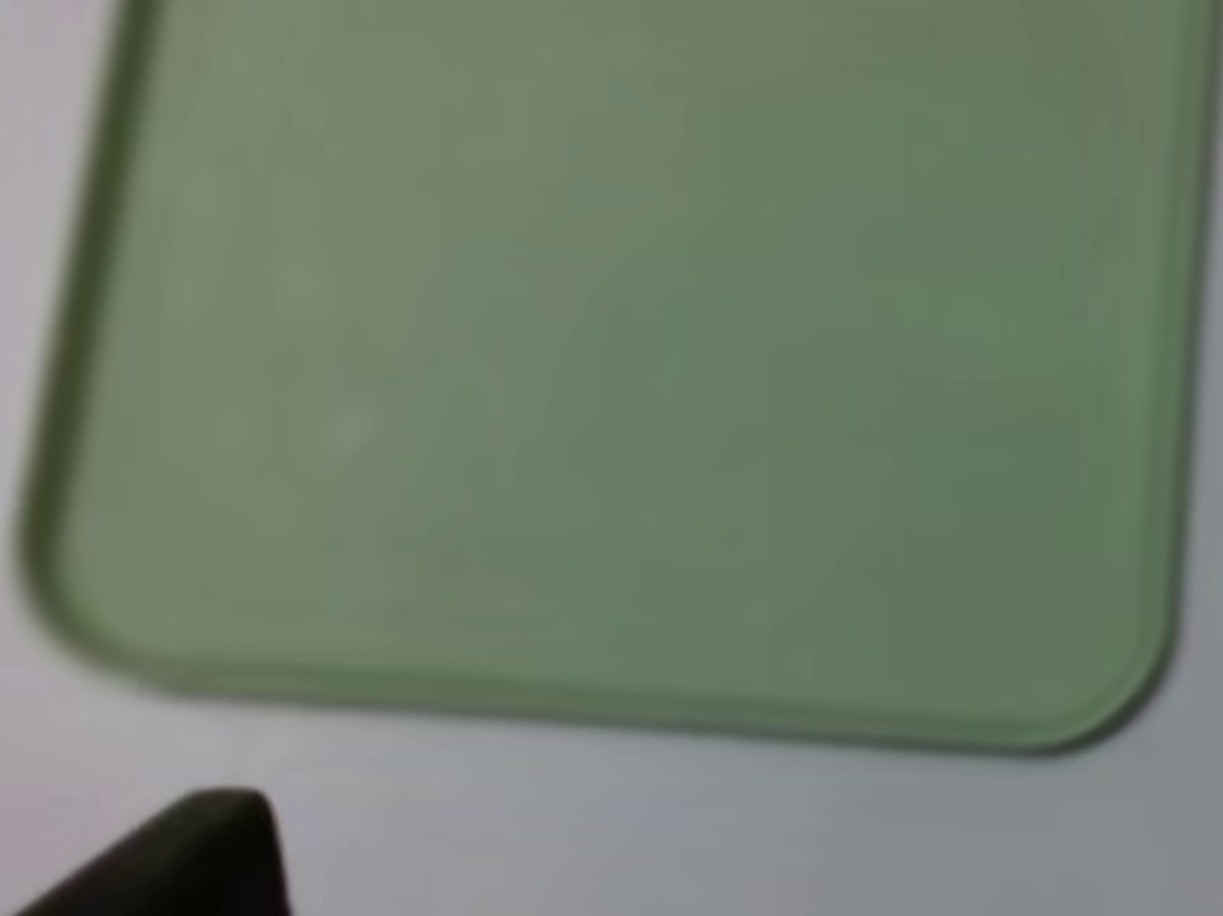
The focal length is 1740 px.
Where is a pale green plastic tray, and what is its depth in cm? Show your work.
Location: (647, 219)
Edge pixels: (93, 189), (1195, 267)
Apparent span = √((1195 − 93)² + (267 − 189)²) = 1105 px
True span ≈ 26.7 cm
Depth = focal length × true span ÷ apparent span = 1740 × 26.7 ÷ 1105 = 42.0 cm
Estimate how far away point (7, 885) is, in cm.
40.0
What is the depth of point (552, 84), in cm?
43.2
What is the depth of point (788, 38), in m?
0.435
